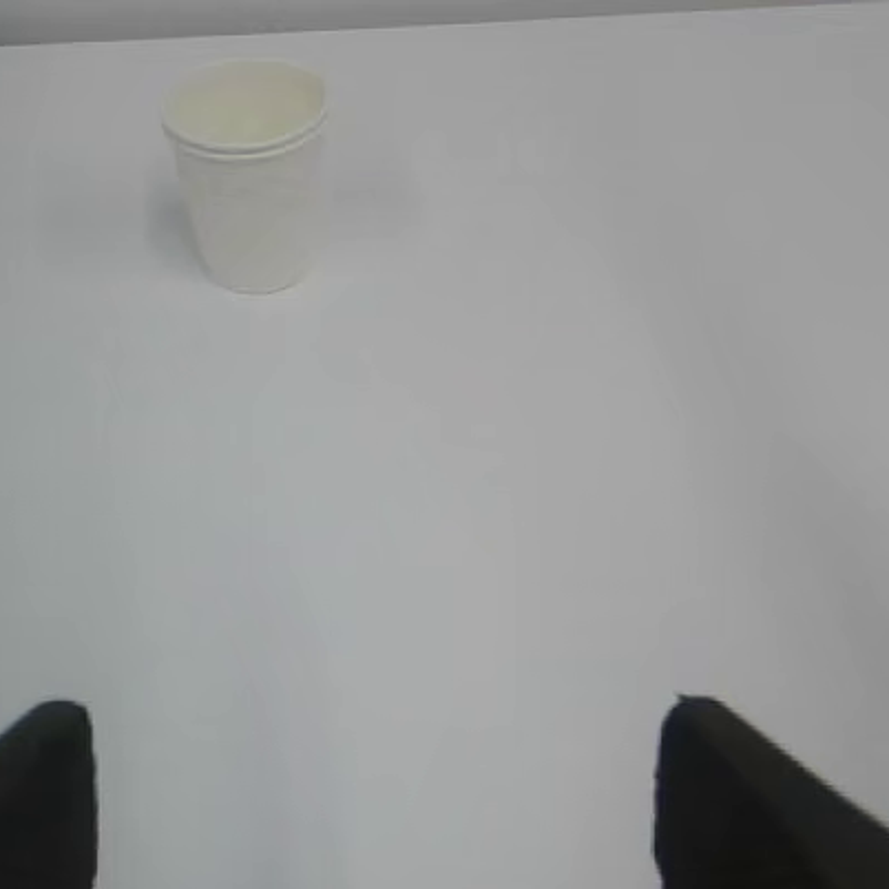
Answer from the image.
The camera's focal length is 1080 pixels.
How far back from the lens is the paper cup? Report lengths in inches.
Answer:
18.4 inches.
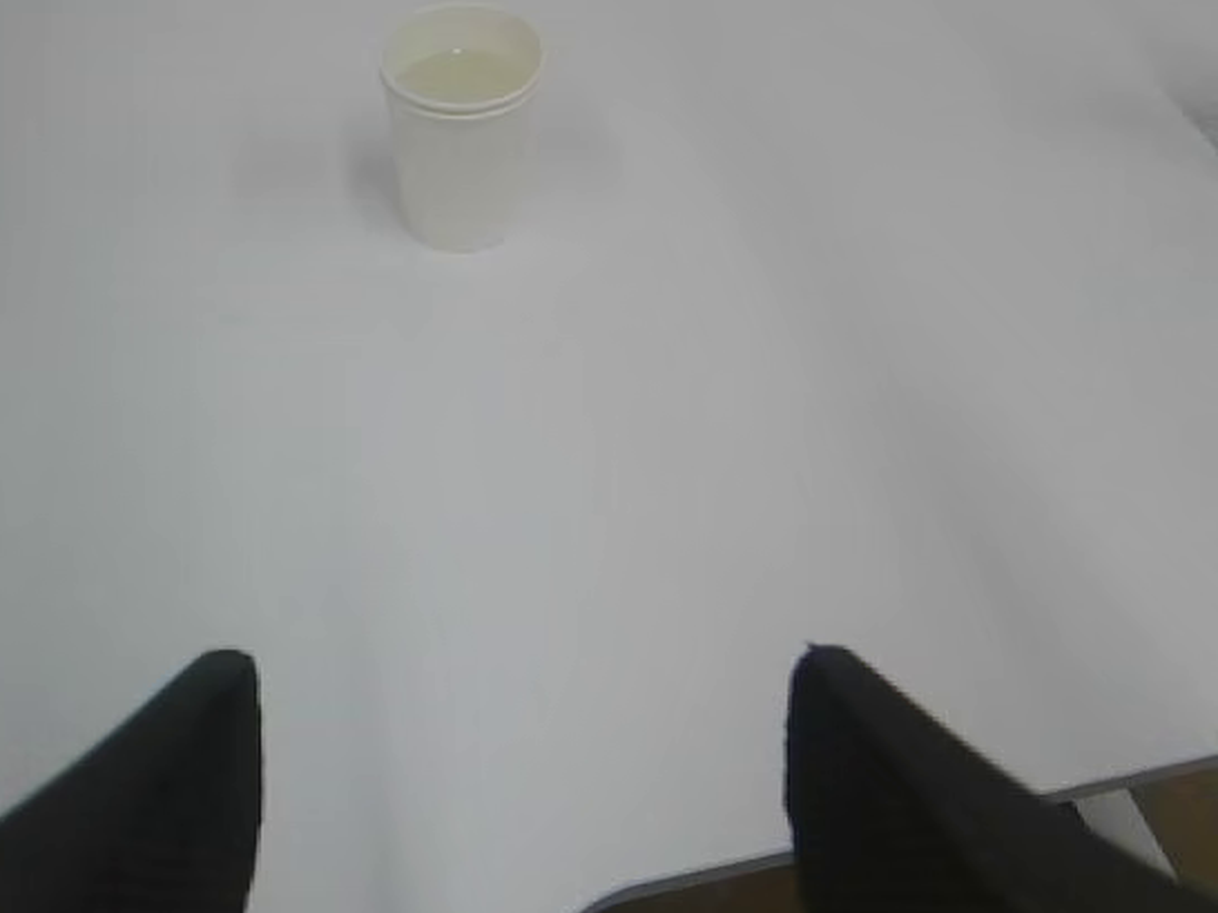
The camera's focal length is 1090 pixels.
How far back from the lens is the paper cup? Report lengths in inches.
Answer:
17.3 inches.
